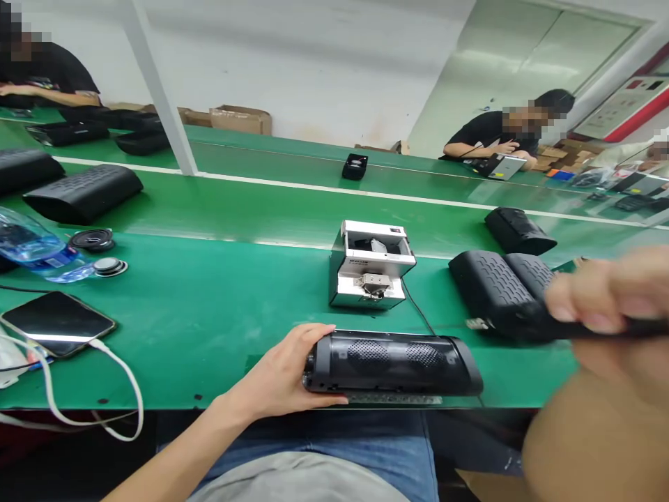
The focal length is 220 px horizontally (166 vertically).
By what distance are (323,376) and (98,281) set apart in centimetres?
47.8

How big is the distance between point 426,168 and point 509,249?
3.716 ft

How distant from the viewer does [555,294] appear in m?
0.148

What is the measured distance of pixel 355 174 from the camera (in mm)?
946

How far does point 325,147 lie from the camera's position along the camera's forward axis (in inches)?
52.57

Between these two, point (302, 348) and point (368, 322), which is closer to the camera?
point (302, 348)

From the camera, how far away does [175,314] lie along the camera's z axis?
37.0cm

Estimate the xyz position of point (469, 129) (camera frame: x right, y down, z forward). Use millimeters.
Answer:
(904, -1093, 1532)

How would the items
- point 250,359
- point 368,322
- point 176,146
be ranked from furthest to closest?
point 176,146
point 368,322
point 250,359

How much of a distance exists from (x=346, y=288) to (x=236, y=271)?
242 mm

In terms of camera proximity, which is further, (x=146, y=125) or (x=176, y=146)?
(x=146, y=125)

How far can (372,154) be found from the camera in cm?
152.5

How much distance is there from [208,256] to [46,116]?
1.785m

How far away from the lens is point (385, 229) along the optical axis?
1.467 feet

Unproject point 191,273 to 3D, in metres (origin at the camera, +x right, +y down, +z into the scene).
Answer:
(-0.298, 0.061, 0.435)

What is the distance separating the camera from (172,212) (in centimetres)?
65.7

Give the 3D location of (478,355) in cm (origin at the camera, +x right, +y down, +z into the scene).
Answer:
(26.5, 25.8, 42.2)

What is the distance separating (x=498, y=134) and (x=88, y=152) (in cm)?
218.8

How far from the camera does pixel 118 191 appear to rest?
55.4cm

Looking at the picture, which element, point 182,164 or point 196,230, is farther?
point 182,164

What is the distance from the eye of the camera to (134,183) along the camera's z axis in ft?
1.962

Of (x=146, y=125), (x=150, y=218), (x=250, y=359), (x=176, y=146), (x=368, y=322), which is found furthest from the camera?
(x=146, y=125)

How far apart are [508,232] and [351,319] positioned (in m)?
0.653
